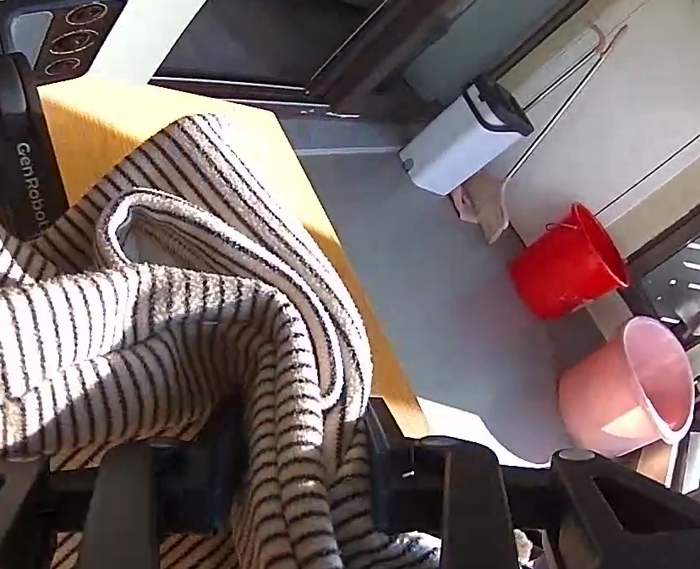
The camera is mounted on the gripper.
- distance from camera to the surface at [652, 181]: 7.0 feet
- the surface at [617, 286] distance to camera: 6.5 feet
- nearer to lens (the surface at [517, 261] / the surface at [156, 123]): the surface at [156, 123]
